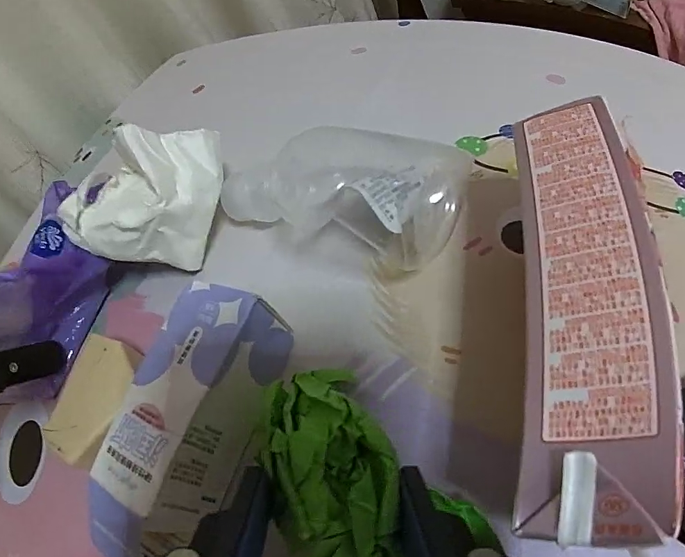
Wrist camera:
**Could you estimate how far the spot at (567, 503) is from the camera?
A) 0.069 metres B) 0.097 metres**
A

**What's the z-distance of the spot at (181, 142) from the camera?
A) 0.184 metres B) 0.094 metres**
A

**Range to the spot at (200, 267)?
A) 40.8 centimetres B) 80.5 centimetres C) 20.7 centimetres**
C

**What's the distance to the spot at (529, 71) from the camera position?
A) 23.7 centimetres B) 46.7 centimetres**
A

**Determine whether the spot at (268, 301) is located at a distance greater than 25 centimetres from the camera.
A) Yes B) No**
B

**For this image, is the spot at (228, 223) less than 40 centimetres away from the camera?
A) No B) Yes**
B

